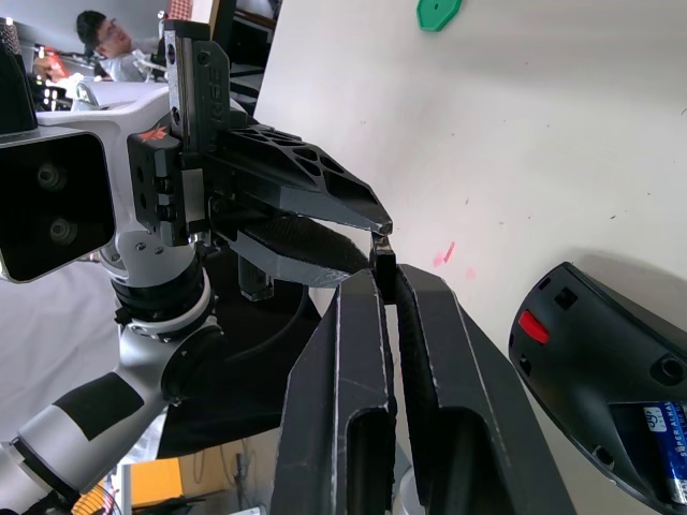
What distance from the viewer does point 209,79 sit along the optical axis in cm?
14.3

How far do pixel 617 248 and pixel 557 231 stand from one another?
0.029 metres

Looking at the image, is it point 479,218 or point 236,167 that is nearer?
point 236,167

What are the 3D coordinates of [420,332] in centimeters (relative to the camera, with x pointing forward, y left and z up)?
(7.0, -1.3, -1.3)

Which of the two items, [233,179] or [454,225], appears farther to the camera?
[454,225]

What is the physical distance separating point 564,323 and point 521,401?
125 millimetres

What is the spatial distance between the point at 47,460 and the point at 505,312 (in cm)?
31.1

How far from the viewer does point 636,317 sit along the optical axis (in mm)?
147

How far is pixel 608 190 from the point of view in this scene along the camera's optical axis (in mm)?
176

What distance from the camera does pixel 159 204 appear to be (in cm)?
15.1

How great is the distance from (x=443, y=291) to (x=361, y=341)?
0.85 inches

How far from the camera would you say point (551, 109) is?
0.202 meters

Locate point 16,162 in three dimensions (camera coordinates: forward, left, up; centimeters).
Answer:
(11.6, 9.2, 2.7)

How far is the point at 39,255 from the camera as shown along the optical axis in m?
0.127

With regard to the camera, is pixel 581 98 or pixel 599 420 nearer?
pixel 599 420

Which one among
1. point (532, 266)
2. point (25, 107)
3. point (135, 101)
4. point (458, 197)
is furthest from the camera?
point (458, 197)

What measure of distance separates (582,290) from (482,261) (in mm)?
68

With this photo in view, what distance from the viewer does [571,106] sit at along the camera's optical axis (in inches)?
7.59

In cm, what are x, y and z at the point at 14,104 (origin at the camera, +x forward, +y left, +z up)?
(13.2, 10.5, 4.9)

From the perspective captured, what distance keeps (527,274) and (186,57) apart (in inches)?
7.03

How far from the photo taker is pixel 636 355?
0.466 ft

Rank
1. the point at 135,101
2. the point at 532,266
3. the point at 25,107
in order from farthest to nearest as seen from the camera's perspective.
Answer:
the point at 532,266 → the point at 135,101 → the point at 25,107

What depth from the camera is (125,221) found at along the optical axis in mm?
169
